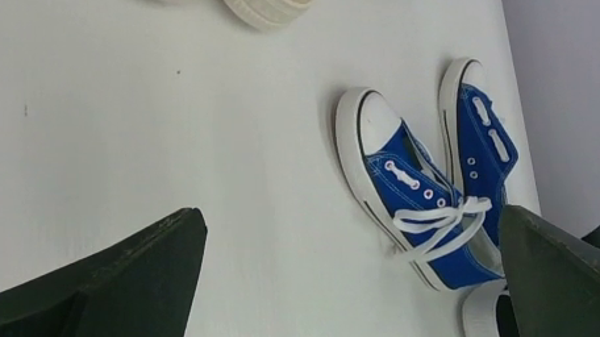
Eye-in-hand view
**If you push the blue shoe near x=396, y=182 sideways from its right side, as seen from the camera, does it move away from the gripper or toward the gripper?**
Toward the gripper.

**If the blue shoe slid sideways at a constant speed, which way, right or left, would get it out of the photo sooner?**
Right.

